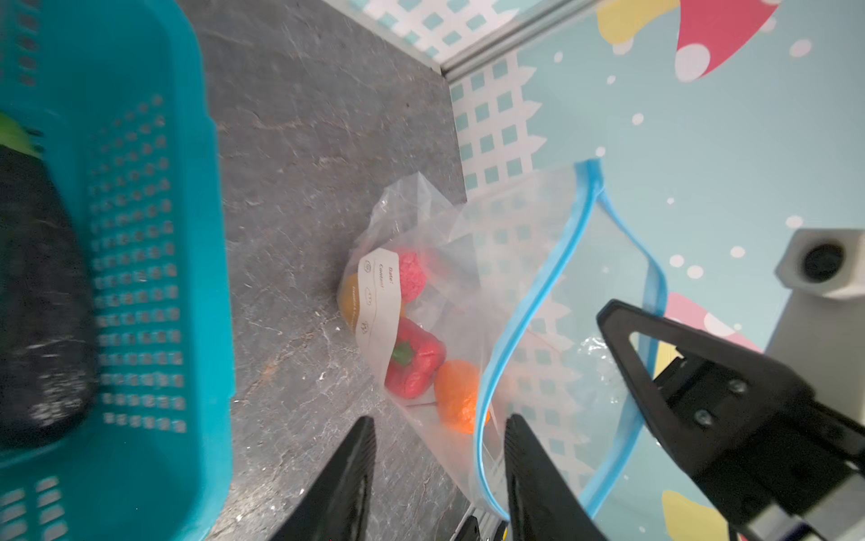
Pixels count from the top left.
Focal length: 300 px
Q: Along the approach direction, how far is the teal basket near <100, 75> past the fingertips (mm)?
A: 133 mm ahead.
Q: Right or left: which way to slide the gripper toward the teal basket near <100, 75>?
A: Going by the photo, left.
